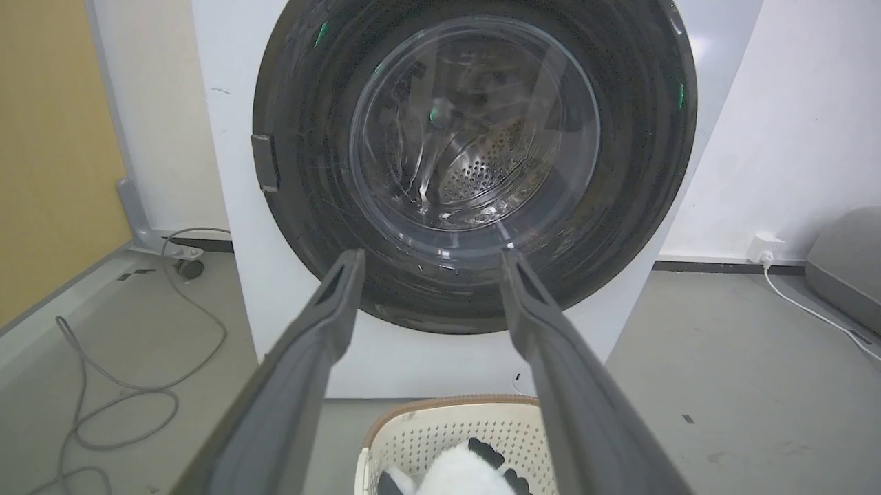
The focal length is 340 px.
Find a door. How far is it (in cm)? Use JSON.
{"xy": [633, 172], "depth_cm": 40.6}
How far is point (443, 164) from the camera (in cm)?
47.1
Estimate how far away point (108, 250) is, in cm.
83.4
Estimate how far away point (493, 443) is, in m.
0.537
